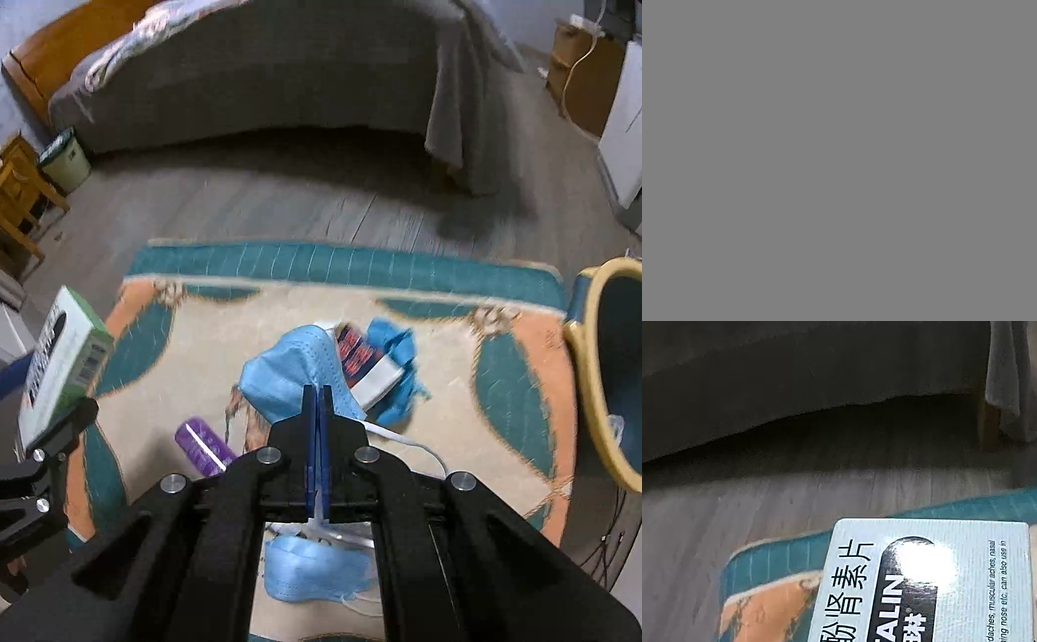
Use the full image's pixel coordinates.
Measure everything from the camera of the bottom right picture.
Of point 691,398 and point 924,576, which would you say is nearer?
point 924,576

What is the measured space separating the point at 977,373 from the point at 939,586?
2.120 ft

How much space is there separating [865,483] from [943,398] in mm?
411

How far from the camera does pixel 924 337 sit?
638 millimetres

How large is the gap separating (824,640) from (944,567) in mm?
44

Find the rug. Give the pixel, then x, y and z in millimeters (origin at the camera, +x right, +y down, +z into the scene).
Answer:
(761, 595), at (-70, 94, 295)

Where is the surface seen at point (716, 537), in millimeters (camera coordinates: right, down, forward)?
(-265, 107, 737)

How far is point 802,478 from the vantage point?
32.23 inches

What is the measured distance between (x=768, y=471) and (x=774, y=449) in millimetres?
95

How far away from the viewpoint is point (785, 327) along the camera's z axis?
0.693 meters

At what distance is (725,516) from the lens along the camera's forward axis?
0.782 meters

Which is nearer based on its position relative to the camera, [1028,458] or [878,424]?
[1028,458]

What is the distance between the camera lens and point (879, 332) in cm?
65.7

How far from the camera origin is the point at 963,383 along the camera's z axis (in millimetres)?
675

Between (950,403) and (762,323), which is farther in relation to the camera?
(950,403)

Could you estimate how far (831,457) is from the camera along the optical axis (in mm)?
857

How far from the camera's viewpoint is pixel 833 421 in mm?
990

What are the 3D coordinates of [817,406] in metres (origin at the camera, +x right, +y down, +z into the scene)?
(-0.052, -0.166, 0.784)
